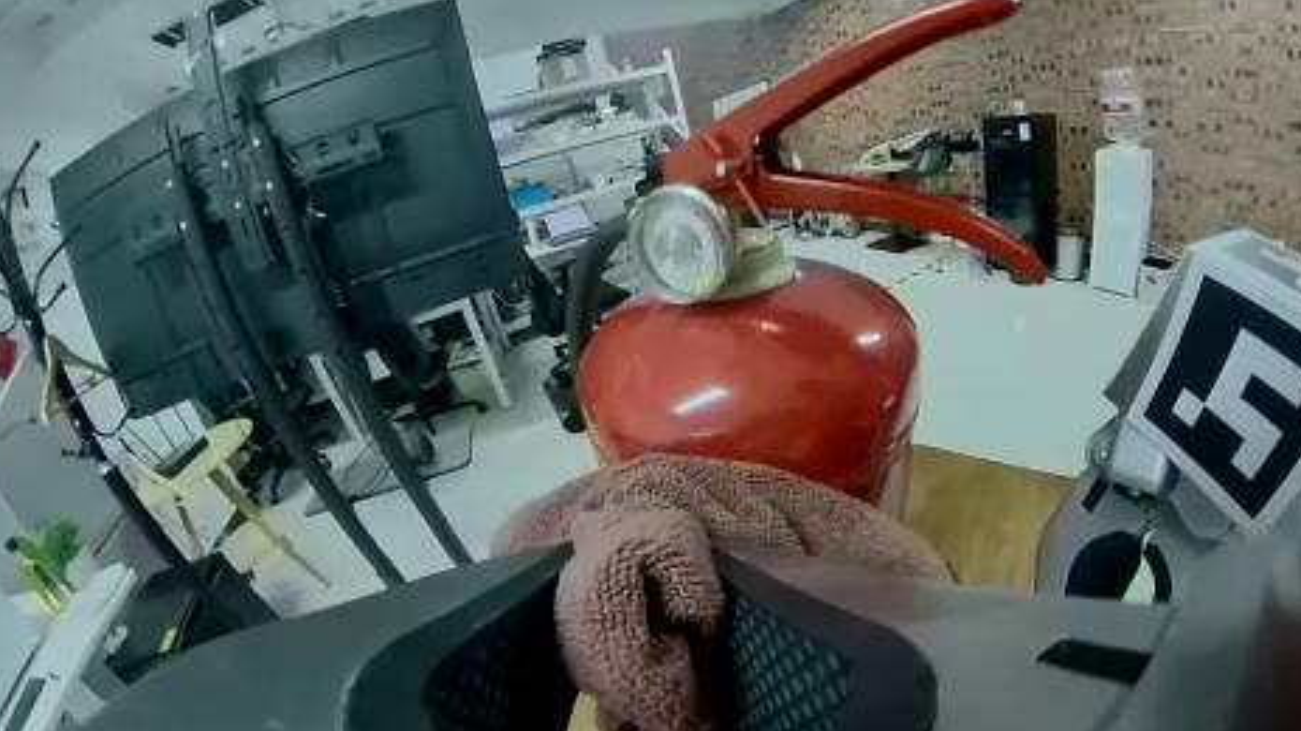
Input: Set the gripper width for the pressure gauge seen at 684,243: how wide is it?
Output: 3 centimeters
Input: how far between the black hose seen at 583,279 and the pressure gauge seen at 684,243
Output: 9 centimeters
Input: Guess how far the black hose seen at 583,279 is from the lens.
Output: 20 centimeters
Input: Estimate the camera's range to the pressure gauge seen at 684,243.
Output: 12 centimeters
